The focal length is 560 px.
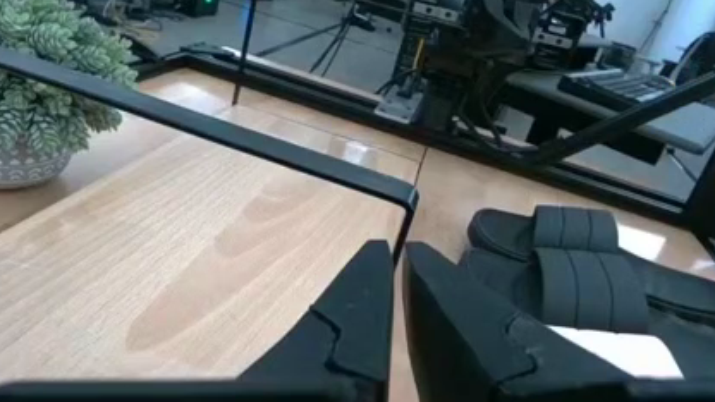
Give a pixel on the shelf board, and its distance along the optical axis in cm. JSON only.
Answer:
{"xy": [140, 255], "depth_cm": 30.8}

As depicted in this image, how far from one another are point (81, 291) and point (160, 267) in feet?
0.14

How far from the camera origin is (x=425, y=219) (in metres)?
0.55

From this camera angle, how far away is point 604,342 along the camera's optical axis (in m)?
0.33

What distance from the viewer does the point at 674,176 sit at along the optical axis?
35.60 inches

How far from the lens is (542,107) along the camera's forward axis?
1042 mm

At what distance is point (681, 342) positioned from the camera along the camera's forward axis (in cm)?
39.8

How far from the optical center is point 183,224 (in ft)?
1.14

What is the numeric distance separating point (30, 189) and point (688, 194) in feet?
2.71

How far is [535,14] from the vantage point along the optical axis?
0.54 meters

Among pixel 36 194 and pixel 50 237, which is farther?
pixel 36 194

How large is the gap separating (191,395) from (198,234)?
31.8cm

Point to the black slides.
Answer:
[586,246]

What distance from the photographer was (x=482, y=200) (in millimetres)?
626

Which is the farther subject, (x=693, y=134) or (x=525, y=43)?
(x=693, y=134)

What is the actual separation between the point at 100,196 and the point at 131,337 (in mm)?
132

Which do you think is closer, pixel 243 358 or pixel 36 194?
pixel 243 358

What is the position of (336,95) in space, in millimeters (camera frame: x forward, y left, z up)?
(804, 32, 154)

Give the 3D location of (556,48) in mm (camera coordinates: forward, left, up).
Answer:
(581, -209, 161)
